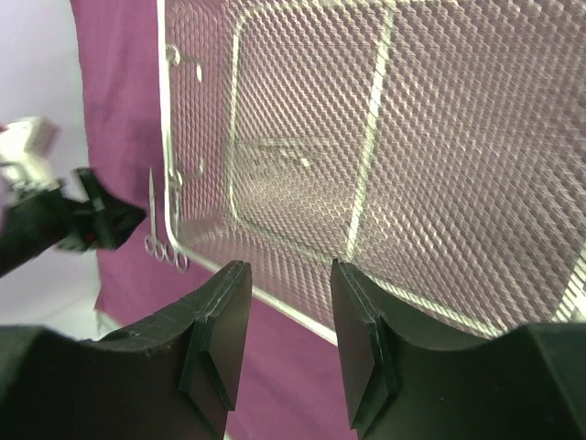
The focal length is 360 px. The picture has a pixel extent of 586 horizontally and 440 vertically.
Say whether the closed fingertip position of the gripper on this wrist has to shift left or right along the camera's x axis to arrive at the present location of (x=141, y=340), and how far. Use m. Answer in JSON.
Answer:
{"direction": "left", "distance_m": 0.024}

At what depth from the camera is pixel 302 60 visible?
30.0cm

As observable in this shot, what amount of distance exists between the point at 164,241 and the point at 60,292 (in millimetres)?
347

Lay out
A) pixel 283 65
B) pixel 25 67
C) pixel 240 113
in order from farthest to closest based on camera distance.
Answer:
pixel 25 67, pixel 240 113, pixel 283 65

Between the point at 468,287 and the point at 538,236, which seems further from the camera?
the point at 468,287

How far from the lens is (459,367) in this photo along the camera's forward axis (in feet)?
0.146

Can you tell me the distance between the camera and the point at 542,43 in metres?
0.197

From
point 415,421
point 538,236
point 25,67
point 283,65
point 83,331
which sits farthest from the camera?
point 83,331

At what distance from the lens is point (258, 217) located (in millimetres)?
376

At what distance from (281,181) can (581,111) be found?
0.742 ft

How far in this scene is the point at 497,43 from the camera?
210 mm

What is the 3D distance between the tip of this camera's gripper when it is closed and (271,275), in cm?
17.8

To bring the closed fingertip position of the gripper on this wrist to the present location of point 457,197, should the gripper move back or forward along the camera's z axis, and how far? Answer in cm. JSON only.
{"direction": "forward", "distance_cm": 9.6}

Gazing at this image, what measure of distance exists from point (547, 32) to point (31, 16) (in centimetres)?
65.4

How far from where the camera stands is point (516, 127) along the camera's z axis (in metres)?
0.213

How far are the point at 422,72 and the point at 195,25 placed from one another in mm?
205

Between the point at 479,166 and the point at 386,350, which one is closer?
the point at 386,350

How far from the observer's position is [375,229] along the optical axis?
291 mm

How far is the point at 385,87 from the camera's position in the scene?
0.852ft

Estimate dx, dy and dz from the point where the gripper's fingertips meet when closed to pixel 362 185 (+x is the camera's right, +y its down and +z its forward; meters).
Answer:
(0.060, -0.045, 0.141)

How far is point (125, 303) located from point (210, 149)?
43.2cm

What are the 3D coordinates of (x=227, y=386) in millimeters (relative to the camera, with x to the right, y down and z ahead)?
(-18, 47, 100)

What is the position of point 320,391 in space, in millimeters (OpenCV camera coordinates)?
(31, 179, 371)

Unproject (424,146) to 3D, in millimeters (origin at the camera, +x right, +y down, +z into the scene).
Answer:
(93, -51, 252)

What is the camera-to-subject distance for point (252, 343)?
0.431m

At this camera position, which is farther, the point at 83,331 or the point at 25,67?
the point at 83,331

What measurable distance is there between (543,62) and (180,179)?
29.5 cm
